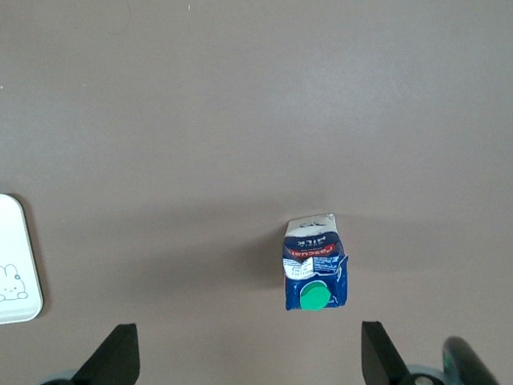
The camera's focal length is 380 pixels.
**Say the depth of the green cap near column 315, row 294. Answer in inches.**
16.1

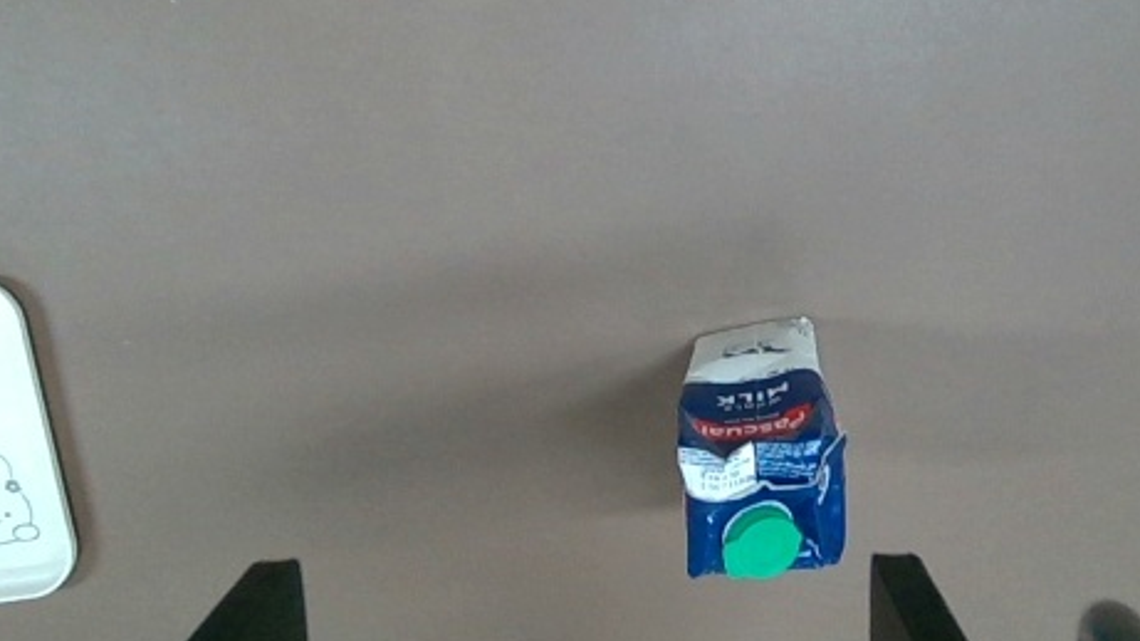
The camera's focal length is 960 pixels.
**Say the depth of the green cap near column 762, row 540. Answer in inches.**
15.8

